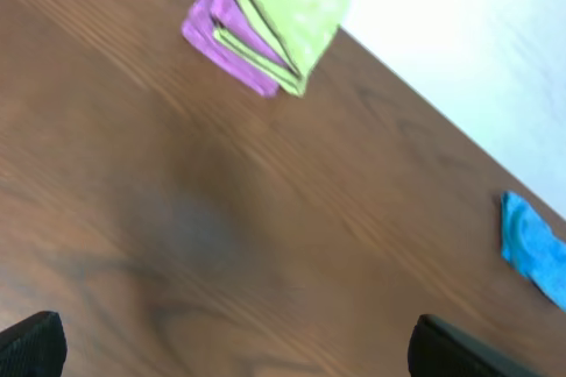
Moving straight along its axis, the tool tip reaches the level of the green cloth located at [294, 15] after 42.3 cm.
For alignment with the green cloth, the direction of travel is right.
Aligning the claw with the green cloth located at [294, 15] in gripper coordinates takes 7.1 cm right and 7.1 cm up.
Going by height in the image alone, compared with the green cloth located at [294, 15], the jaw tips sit lower.
